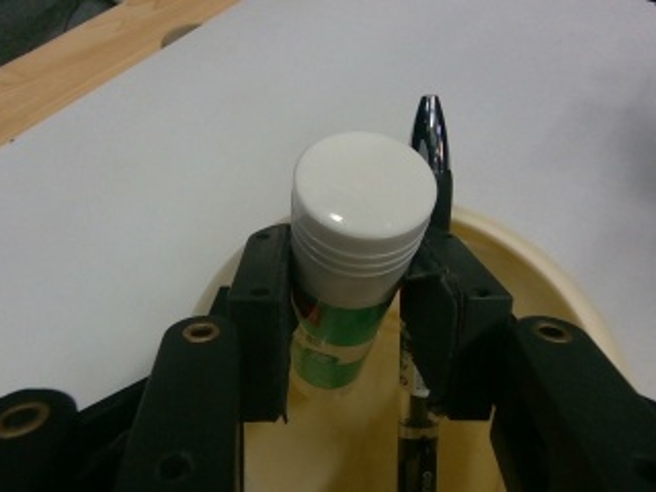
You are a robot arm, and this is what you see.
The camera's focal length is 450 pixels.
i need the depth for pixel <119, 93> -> 10.8 in
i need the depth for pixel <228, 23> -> 12.7 in
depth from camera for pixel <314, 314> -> 3.8 in
